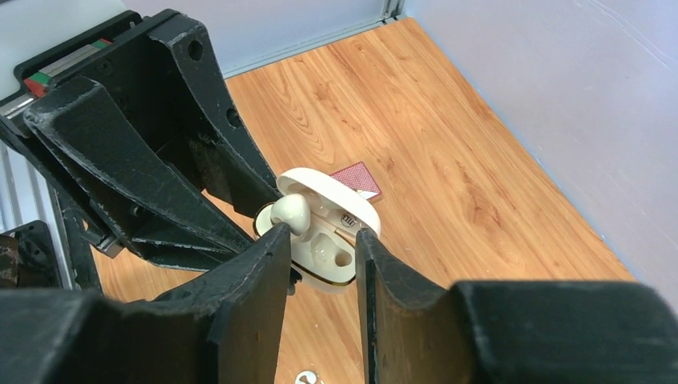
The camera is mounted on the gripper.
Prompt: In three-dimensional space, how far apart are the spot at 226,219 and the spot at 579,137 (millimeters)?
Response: 567 mm

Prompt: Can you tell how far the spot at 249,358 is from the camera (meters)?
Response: 0.085 m

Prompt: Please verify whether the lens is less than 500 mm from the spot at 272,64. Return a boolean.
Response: False

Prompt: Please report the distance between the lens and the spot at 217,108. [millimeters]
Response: 149 mm

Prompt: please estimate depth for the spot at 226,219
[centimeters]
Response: 14.9 cm

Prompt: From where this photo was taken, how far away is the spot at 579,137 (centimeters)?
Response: 51.9 cm

